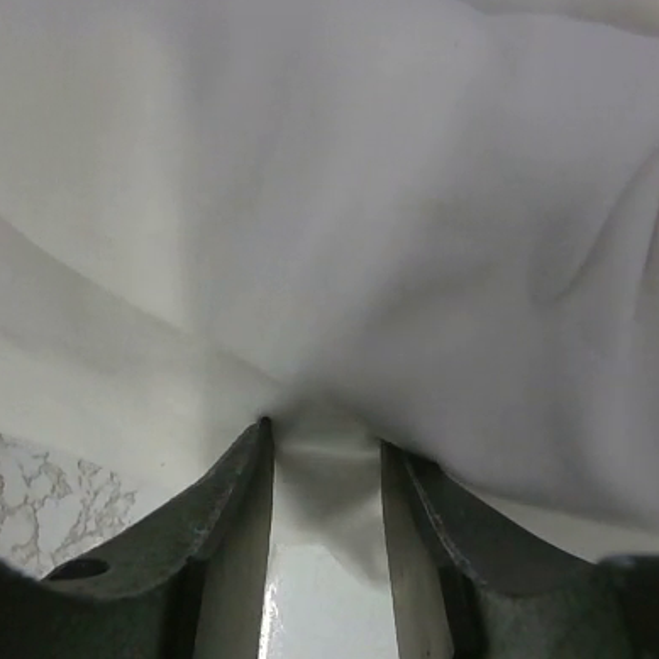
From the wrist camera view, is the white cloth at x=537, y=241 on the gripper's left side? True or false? False
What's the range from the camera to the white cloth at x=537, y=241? 0.105 meters
